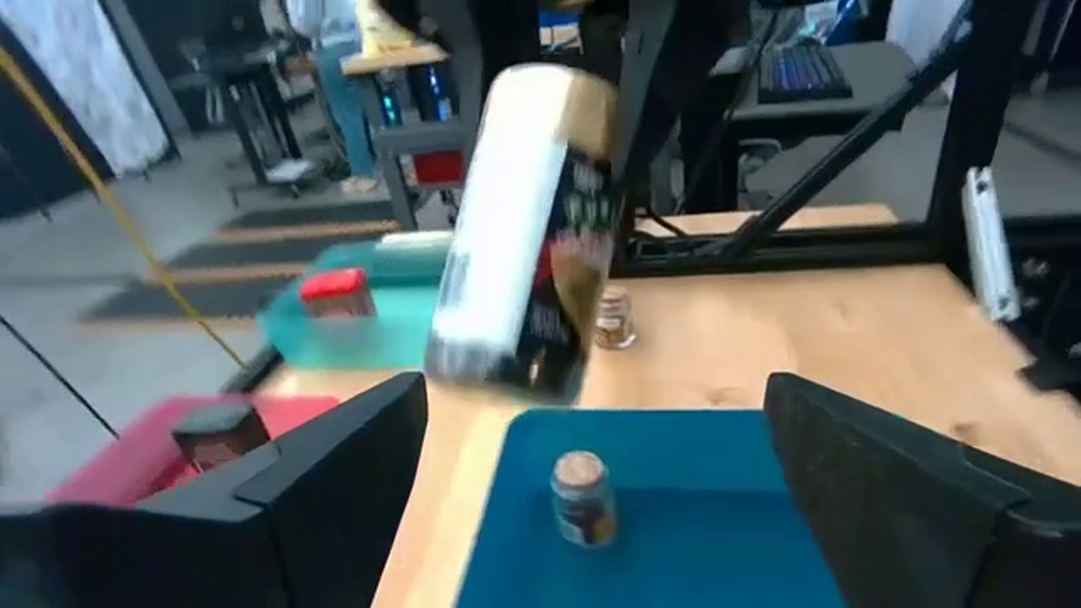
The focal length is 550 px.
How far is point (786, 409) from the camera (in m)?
0.098
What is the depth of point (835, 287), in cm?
59.4
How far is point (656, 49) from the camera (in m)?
0.175
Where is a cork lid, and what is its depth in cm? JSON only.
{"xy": [580, 466], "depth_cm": 34.6}
